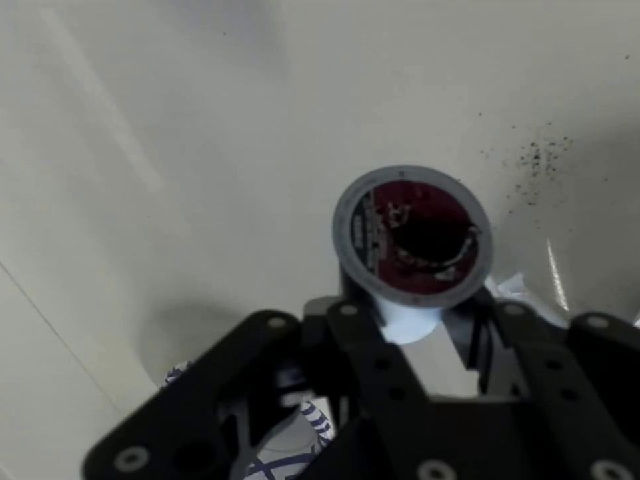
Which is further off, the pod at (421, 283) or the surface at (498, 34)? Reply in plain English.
Given the pod at (421, 283) and the surface at (498, 34), the farther one from the lens is the surface at (498, 34).
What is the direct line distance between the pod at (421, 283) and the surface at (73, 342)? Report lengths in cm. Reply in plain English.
As the crow flies, the pod at (421, 283) to the surface at (73, 342) is 40.8 cm.
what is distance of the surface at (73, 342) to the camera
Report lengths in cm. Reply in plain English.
The camera is separated from the surface at (73, 342) by 44.6 cm.
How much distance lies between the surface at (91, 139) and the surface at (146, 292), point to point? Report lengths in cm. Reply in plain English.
The distance separating the surface at (91, 139) and the surface at (146, 292) is roughly 12.5 cm.
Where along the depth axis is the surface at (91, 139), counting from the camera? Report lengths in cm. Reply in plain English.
Seen from the camera, the surface at (91, 139) lies at a depth of 32.2 cm.
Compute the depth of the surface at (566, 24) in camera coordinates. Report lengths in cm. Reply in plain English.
The surface at (566, 24) is at a depth of 21.3 cm.
